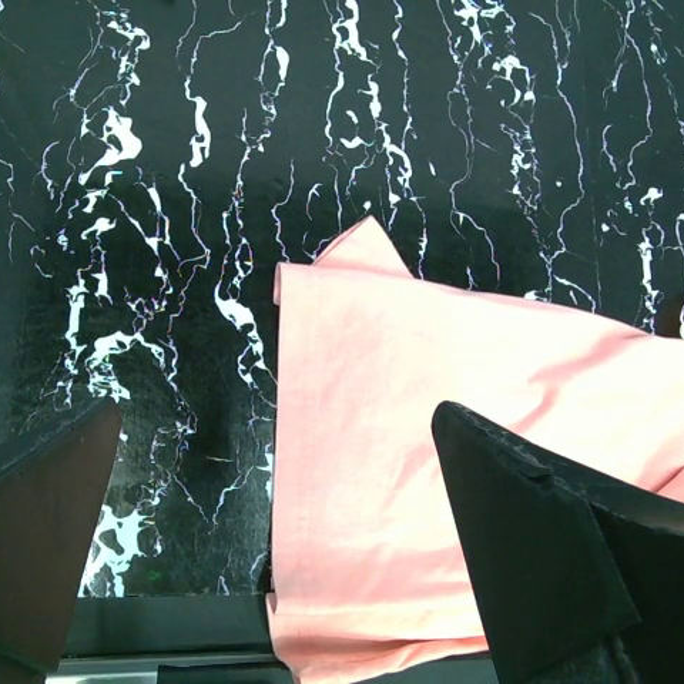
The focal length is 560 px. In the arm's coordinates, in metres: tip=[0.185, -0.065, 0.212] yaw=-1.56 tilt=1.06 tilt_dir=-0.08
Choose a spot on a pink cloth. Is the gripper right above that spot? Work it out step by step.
Pink cloth: at (371, 599)
Going straight down, the gripper lands at: (225, 436)
Offset right in the picture ~ 0.092 m
Offset up in the picture ~ -0.098 m
Picture right, in the arm's axes = (cos(yaw), sin(yaw)) = (cos(-1.56), sin(-1.56)) = (0.011, -1.000)
Picture up, in the arm's axes = (-sin(yaw), cos(yaw)) = (1.000, 0.011)
Move = offset right * picture right + offset up * picture up = 0.092 * (0.011, -1.000) + (-0.098) * (1.000, 0.011) = (-0.097, -0.093) m
New position = tip + move = (0.185, -0.065) + (-0.097, -0.093) = (0.088, -0.158) m
Length of the move = sqrt((-0.097)**2 + (-0.093)**2) = 0.134 m
Lined up (within 0.02 m)? 0.134 >= 0.02, so no
